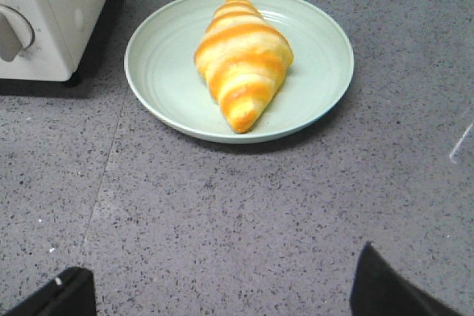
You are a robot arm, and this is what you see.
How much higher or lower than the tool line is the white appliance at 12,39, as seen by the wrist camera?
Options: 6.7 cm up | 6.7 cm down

6.7 cm up

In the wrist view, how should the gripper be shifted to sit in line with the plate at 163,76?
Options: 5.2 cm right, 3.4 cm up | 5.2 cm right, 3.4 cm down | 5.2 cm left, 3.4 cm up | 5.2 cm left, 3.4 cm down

5.2 cm left, 3.4 cm up

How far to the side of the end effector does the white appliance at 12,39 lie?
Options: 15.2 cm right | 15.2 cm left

15.2 cm left

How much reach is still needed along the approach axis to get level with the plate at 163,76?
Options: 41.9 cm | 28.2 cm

28.2 cm

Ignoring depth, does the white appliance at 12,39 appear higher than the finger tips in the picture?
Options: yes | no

yes

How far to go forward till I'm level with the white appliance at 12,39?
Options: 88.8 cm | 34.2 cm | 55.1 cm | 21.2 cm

21.2 cm

